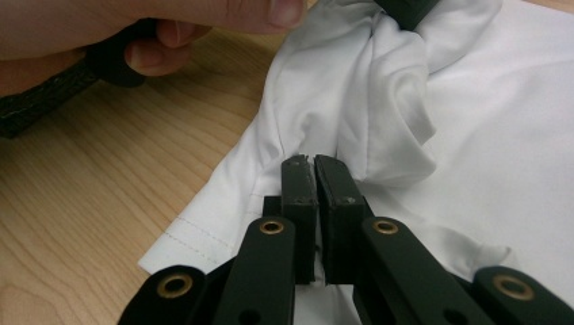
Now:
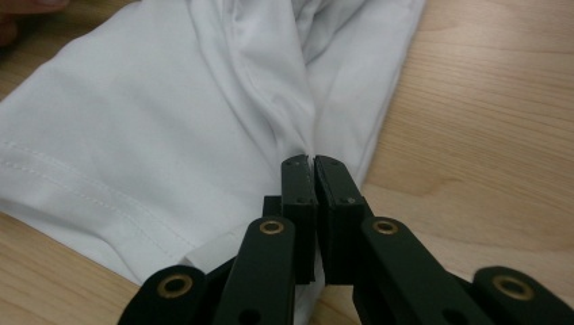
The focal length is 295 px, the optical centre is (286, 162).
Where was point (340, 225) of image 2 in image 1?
on the gripper
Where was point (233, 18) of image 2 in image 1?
out of view
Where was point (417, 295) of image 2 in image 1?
on the gripper
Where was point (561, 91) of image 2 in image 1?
out of view
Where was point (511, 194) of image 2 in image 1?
out of view
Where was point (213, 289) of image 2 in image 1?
on the gripper
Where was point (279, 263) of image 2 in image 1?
on the gripper
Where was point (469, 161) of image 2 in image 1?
out of view
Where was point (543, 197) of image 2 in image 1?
out of view
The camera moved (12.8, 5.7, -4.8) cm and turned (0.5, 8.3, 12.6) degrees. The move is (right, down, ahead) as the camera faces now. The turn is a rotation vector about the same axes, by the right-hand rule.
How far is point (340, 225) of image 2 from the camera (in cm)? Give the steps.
Match in image 1: it moves with the camera, so can't triangulate
Depth by eye ≈ 7.3 cm
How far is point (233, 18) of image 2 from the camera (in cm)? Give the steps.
Match in image 1: out of view, so can't triangulate
Depth by eye ≈ 14.4 cm
